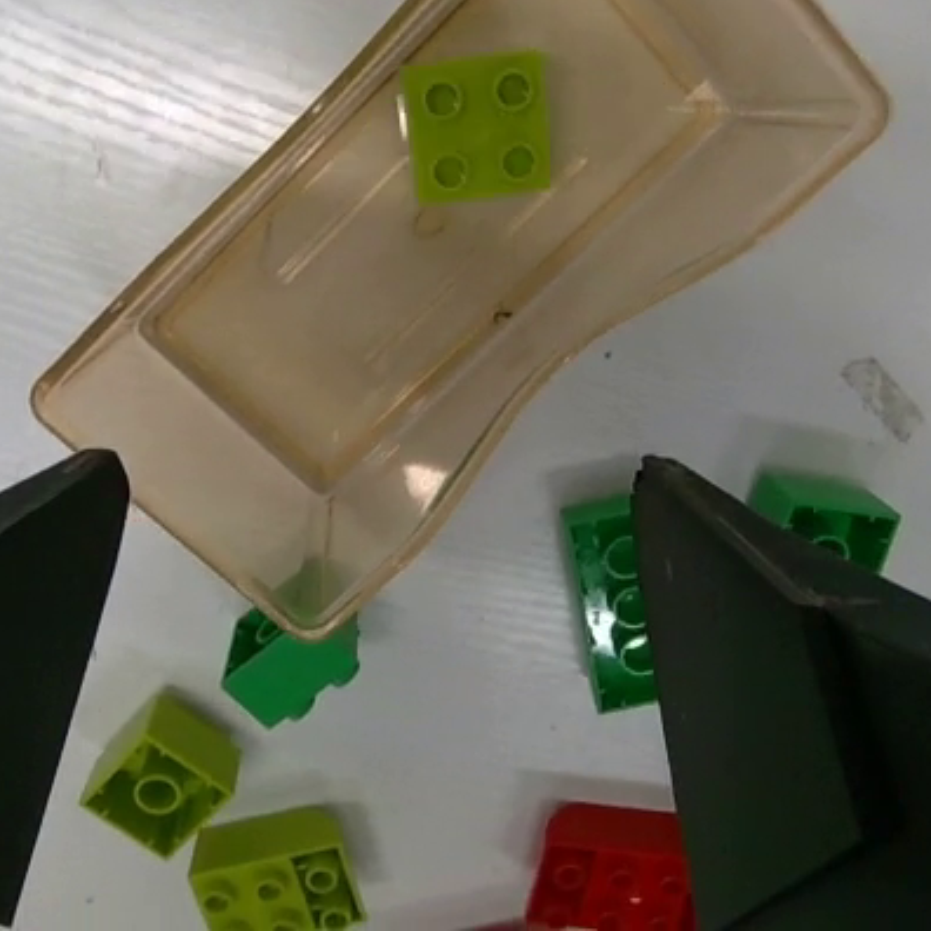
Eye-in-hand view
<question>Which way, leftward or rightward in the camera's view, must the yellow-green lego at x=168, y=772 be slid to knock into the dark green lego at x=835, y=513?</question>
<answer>Rightward</answer>
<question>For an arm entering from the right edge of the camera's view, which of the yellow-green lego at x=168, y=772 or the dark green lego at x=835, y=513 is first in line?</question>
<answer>The dark green lego</answer>
